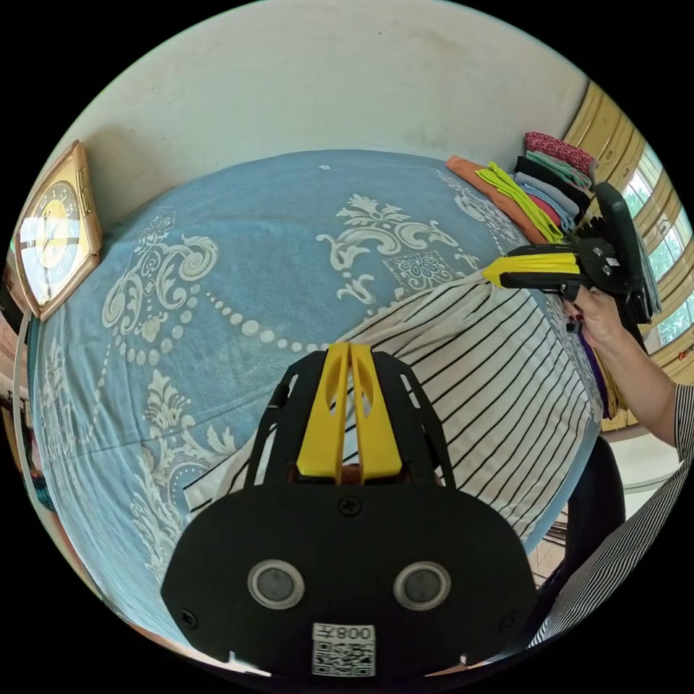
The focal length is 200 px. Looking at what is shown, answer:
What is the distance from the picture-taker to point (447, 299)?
292 mm

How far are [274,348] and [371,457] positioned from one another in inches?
8.27

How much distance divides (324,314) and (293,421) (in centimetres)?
20.9

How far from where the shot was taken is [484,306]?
0.299m

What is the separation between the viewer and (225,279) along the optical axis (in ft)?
0.865

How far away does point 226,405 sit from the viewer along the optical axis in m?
0.213

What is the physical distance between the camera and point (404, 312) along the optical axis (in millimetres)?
273

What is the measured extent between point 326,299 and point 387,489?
25.7cm

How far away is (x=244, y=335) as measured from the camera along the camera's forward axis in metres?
0.244

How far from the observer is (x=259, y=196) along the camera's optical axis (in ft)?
1.083

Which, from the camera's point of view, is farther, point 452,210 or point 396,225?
point 452,210

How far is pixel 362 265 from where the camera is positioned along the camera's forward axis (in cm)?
30.5

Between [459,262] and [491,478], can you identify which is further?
[459,262]

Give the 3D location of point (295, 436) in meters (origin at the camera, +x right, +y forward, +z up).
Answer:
(-0.020, 0.070, -0.031)

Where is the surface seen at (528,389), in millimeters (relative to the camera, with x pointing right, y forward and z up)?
(305, 259, -61)

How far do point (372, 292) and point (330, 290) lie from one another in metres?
0.063

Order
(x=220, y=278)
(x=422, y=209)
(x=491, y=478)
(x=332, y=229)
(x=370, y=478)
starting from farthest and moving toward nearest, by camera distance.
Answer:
(x=422, y=209) > (x=332, y=229) > (x=220, y=278) > (x=491, y=478) > (x=370, y=478)

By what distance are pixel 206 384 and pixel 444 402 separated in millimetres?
300

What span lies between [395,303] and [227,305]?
0.800 feet

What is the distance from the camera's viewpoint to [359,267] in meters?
0.303

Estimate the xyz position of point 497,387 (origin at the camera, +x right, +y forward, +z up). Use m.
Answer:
(0.222, 0.252, -0.050)

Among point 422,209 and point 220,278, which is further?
point 422,209

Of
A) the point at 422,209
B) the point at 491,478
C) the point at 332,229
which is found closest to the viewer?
the point at 491,478
